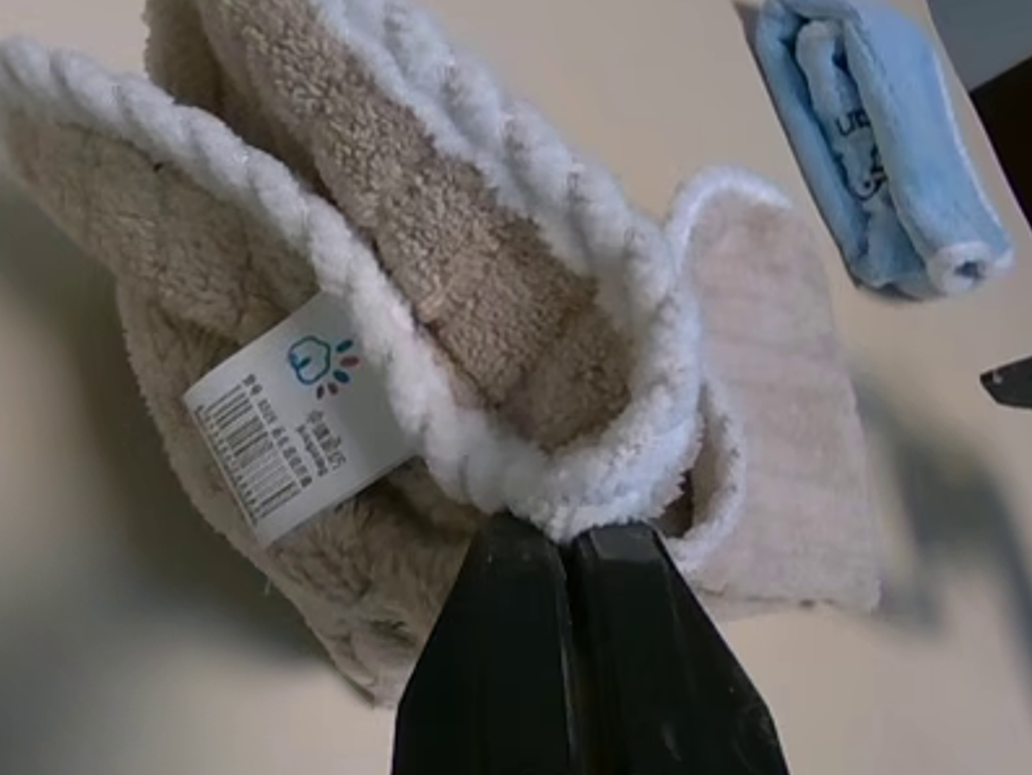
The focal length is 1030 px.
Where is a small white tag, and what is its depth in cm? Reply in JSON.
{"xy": [297, 417], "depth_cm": 13.3}
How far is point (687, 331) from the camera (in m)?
0.12
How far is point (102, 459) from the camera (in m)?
0.20
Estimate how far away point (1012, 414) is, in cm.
57.0
